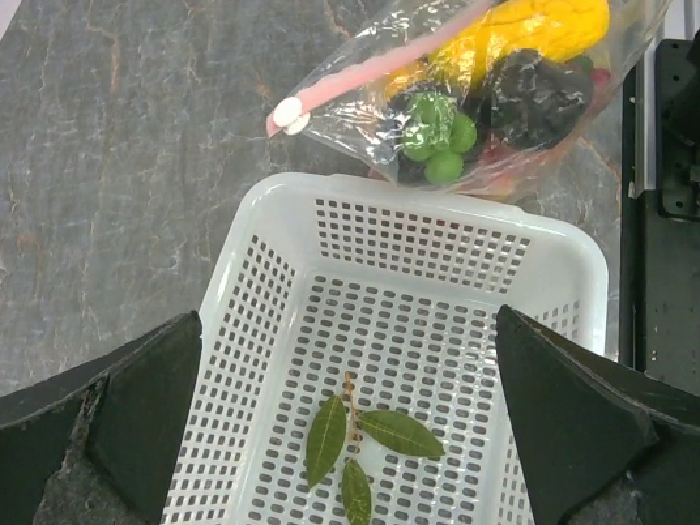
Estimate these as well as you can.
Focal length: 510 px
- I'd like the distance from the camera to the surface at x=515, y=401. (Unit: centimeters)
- Its depth is about 13.1 centimeters.
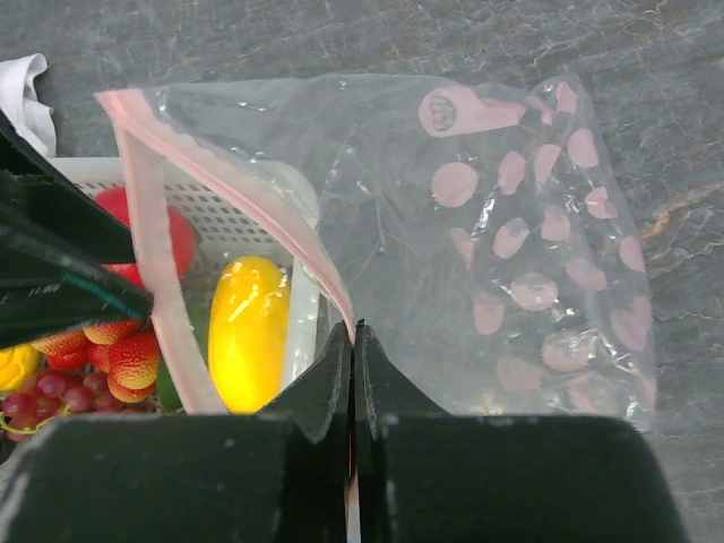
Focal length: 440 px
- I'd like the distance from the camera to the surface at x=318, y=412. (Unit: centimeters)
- Its depth is about 7.8 centimeters.
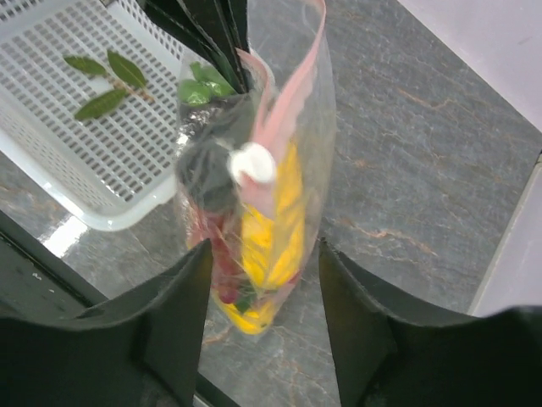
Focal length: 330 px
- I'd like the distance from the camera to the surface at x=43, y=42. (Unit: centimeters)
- Its depth is about 42.5 centimeters.
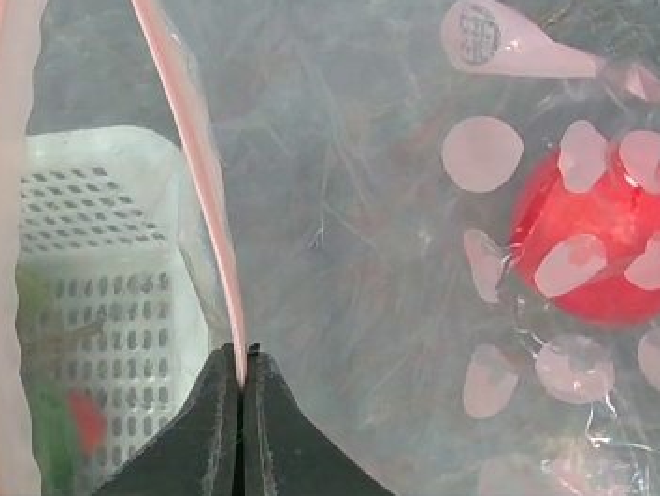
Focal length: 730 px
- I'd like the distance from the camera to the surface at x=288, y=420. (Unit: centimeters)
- Its depth is about 10.3 centimeters.
